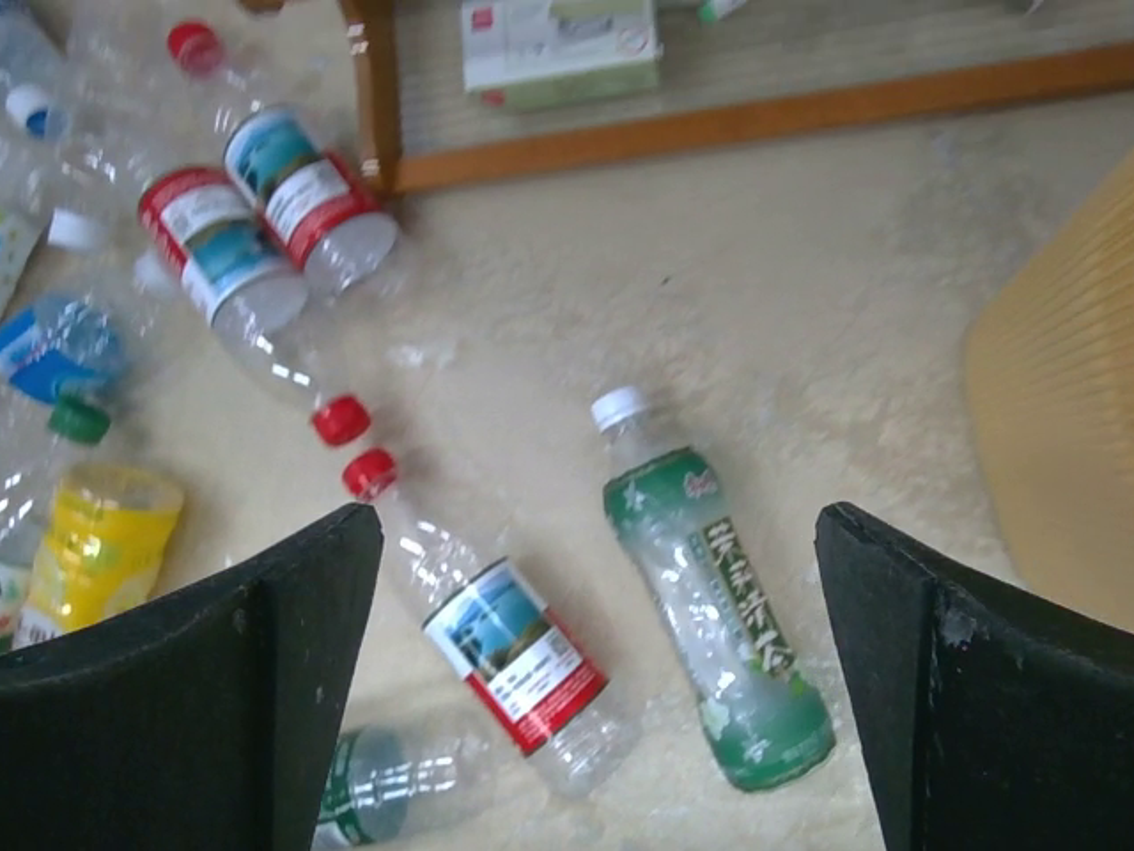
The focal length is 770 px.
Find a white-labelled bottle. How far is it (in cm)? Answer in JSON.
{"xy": [493, 628], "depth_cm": 40.7}
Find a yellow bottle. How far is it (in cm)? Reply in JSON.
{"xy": [117, 504], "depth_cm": 44.9}
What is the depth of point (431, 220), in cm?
49.3
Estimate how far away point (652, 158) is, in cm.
47.1
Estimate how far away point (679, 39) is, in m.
0.47
